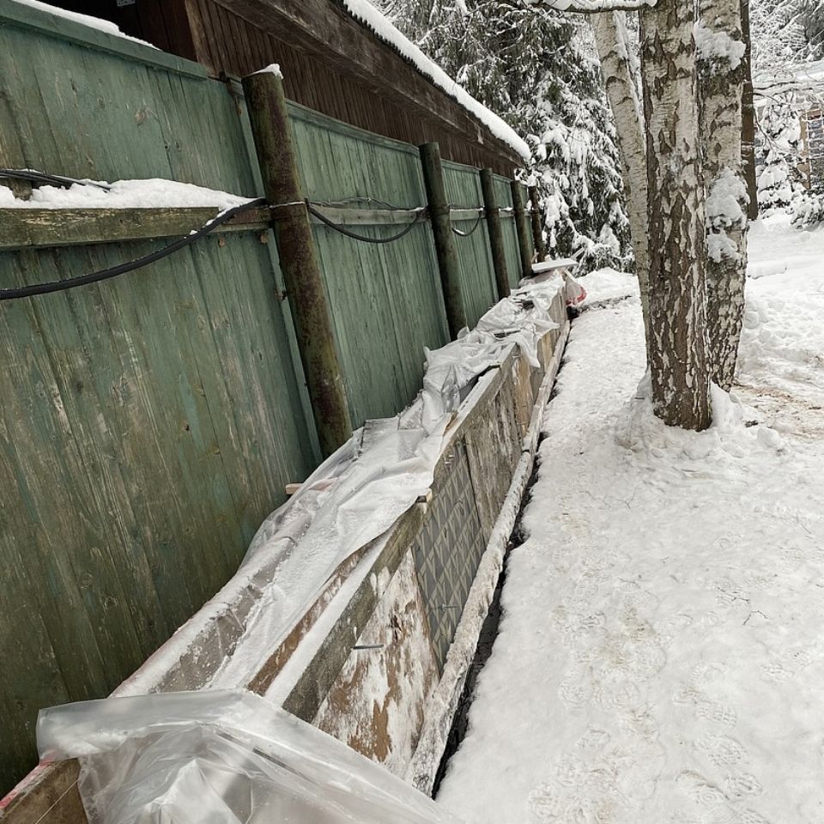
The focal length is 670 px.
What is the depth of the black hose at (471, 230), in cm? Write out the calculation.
Edges: (453, 233), (484, 216)
Physical size ≈ 37.1 cm
Size in the image = sqrt((484 - 453)^2 + (233 - 216)^2) = 35 px
Depth = focal length * physical size / size in the image = 670 * 37.1 / 35 = 710.2 cm
